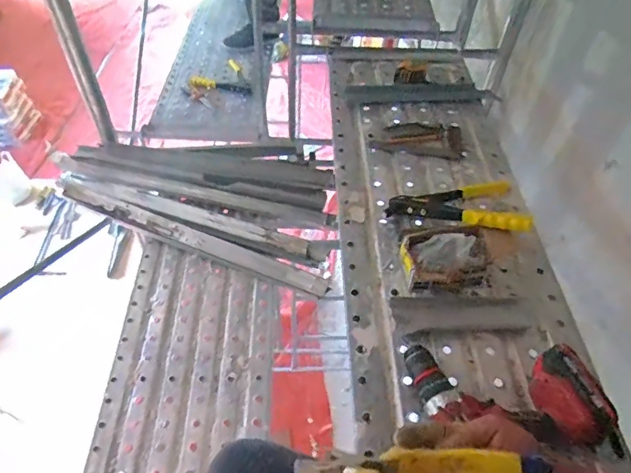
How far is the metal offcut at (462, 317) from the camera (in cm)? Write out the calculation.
Edge pixels: (391, 314), (534, 314)
Physical size ≈ 22.9 cm
Size in pixels = 534 - 391 = 143 px
Focal length ≈ 470 px
Depth = focal length * physical size / size in pixels = 470 * 22.9 / 143 = 75.3 cm
